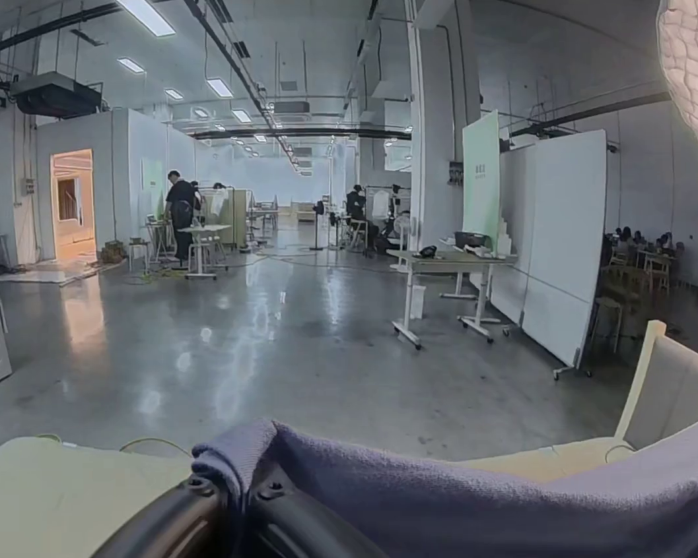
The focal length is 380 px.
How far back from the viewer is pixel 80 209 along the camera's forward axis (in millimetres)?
6001

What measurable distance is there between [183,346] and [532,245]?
3.319 m

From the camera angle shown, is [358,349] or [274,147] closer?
[358,349]

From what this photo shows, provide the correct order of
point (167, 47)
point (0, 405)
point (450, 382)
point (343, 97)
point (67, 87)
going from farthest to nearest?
point (343, 97), point (167, 47), point (67, 87), point (450, 382), point (0, 405)

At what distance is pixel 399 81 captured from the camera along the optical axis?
21.898ft

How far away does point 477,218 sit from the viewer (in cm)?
421.0

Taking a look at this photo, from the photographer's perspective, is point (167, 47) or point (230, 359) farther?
point (167, 47)

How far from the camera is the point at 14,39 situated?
9.772 feet

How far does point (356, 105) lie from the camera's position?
23.625 feet

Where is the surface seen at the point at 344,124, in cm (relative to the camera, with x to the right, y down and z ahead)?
(1.8, -313.4, 732.7)

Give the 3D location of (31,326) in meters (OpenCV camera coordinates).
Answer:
(-3.162, 0.454, 2.805)

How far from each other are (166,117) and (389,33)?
187.88 inches

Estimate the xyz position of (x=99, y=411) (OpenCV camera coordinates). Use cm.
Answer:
(-137.7, 75.8, 169.1)

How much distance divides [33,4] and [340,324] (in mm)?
5827

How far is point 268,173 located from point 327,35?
300.6cm

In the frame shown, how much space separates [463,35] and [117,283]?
6.848 meters

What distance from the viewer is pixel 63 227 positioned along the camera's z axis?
5.778 metres

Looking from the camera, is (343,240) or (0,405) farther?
(343,240)

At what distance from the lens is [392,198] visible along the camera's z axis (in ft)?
23.656

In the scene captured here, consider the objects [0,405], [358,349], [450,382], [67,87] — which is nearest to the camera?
[0,405]

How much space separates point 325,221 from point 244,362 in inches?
191.23

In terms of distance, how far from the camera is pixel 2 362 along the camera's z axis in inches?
67.14

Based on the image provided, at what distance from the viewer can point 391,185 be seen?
7.220 metres
